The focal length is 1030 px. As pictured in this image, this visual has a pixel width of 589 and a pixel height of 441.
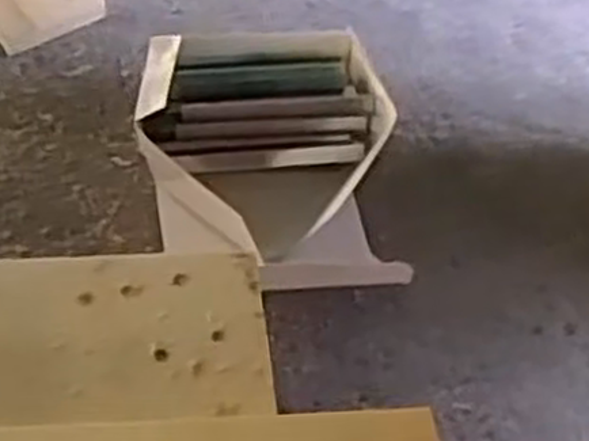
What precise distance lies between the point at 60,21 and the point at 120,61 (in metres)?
0.049

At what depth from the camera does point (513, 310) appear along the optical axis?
628 mm

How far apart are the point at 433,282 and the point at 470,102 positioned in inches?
5.69

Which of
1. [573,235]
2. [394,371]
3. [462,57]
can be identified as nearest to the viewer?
[394,371]

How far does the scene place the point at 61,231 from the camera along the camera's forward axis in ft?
1.981

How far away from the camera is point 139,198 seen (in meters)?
0.623

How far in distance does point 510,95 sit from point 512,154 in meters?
0.051

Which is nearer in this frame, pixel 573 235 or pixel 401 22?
pixel 573 235

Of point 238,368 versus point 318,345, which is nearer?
point 238,368

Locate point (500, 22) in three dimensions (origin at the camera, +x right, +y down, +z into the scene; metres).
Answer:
(0.142, -0.138, 0.759)

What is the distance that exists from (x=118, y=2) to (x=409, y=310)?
289mm

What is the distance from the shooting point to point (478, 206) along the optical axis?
664mm

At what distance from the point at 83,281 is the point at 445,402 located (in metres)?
0.230

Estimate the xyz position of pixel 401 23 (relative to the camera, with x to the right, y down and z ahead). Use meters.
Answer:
(0.073, -0.137, 0.748)

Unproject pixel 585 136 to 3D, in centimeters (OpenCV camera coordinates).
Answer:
(18.8, -5.4, 71.1)

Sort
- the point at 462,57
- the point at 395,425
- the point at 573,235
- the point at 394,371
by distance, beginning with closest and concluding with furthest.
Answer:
the point at 395,425, the point at 394,371, the point at 573,235, the point at 462,57

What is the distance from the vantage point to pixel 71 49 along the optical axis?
2.232 ft

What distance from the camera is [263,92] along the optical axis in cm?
62.1

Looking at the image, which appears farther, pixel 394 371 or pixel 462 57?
pixel 462 57

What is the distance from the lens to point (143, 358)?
451mm

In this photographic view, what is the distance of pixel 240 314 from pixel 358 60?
0.754ft

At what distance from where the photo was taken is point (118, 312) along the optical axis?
1.510ft

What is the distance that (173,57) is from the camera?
59.8 cm
